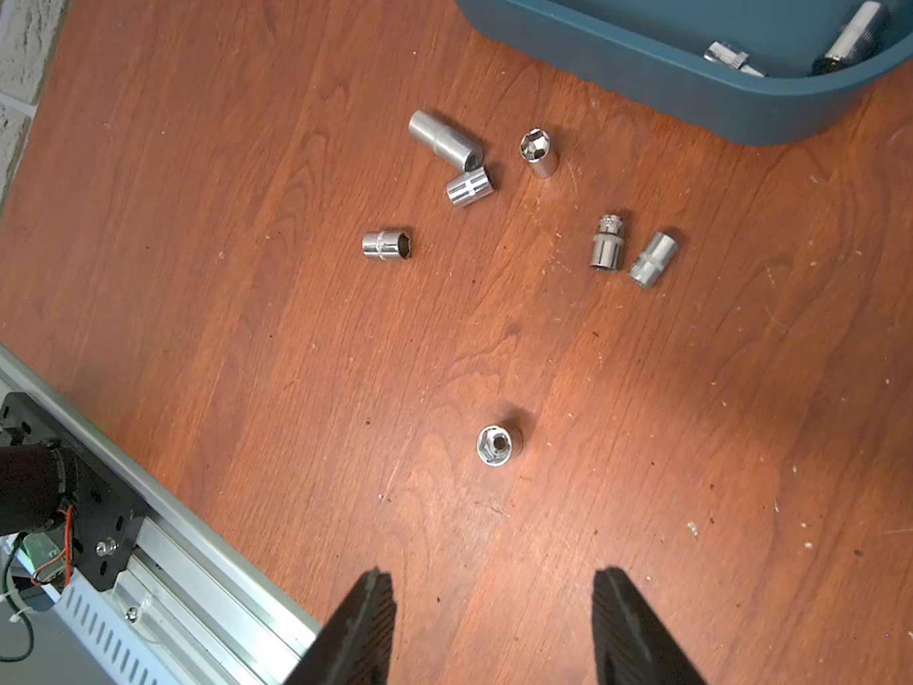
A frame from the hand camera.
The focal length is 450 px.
Q: fingertips to the upright socket seen at 499,445 under 9.1 cm? Answer in JSON.
A: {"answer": false}
